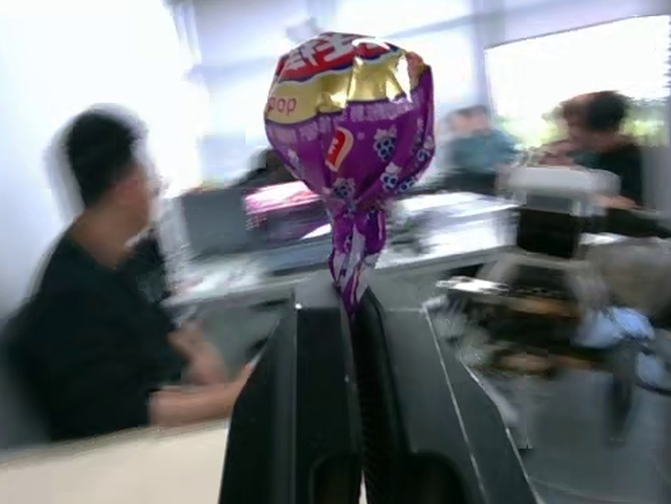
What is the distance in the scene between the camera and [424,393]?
0.07 m

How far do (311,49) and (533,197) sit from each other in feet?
1.00

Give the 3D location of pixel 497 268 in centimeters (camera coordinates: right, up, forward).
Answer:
(11.2, -1.1, 37.3)

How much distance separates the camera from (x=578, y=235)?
351mm

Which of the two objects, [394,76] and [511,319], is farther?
[511,319]

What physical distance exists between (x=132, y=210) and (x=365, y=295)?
3.245 feet

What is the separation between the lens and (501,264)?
1.222 feet

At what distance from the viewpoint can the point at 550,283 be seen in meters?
0.35

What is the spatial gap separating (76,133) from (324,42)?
0.98 m

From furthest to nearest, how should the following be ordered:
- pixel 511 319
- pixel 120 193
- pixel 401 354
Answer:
pixel 120 193 > pixel 511 319 > pixel 401 354

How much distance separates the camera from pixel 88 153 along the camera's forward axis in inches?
36.64

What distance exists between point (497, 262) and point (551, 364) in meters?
0.08

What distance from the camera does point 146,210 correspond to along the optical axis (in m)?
1.01

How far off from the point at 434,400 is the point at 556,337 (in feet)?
0.99

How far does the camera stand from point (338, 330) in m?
0.07

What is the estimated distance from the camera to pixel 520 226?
1.204 ft

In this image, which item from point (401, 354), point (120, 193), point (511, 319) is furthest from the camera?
point (120, 193)

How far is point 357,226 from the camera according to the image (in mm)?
82

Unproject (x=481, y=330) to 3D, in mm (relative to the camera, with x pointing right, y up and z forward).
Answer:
(95, -52, 354)

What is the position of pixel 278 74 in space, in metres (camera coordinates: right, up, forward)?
(-0.010, 0.030, 0.090)

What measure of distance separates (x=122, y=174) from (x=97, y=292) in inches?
8.64

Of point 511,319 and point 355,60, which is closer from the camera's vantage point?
point 355,60
